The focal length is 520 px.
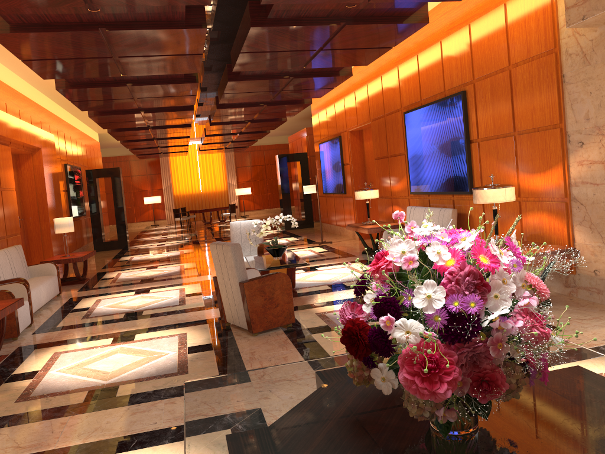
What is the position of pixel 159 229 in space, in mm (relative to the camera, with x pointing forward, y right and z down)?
(24062, -6585, 1058)

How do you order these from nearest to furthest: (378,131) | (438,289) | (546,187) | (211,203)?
(438,289), (546,187), (378,131), (211,203)

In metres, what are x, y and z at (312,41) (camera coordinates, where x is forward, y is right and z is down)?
(6.64, 0.12, -2.09)

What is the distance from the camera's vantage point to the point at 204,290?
8063 millimetres

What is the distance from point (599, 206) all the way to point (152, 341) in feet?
15.7

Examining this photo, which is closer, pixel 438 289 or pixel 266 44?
pixel 438 289

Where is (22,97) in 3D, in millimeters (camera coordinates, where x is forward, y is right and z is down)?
(10584, -5667, -2186)

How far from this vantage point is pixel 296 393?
6.29 feet

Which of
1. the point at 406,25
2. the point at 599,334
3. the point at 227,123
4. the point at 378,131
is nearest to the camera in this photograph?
the point at 599,334

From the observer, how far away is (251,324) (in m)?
5.27

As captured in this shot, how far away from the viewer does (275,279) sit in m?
5.43

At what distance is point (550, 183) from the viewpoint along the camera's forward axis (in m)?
5.84

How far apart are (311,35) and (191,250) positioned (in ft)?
28.3

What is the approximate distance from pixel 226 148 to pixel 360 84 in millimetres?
12388

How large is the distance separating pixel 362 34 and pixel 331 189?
779 cm

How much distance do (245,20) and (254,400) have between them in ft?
16.9

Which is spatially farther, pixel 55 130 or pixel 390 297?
pixel 55 130

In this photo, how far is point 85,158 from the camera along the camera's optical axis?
17.0 metres

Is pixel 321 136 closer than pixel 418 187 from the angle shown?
No

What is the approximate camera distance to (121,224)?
1600 cm

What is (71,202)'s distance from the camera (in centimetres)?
1393

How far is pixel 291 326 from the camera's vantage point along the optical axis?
18.3 feet

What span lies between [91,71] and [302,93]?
442 cm
